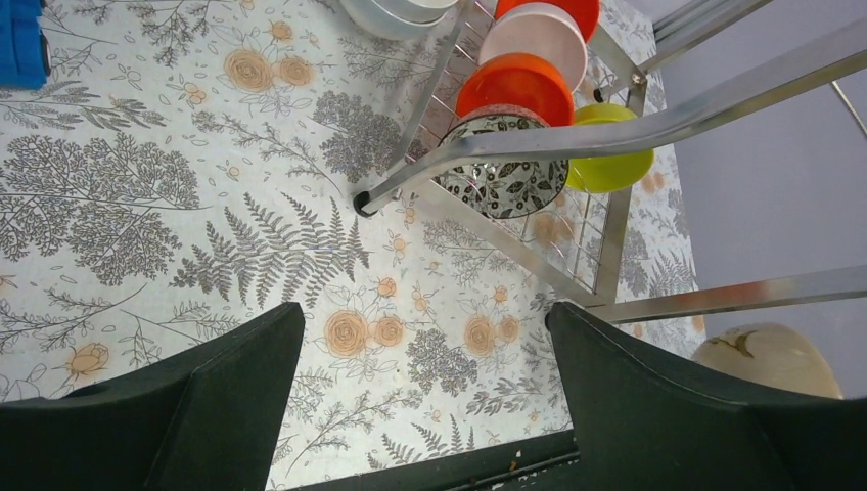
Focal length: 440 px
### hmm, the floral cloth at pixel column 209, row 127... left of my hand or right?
left

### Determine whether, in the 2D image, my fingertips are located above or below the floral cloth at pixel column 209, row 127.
below

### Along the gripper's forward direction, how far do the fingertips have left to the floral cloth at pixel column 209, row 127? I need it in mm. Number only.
213

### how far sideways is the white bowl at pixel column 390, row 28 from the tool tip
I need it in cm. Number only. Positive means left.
4.1

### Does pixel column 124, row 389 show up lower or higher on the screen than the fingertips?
lower

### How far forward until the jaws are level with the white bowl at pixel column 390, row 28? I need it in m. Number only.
0.337

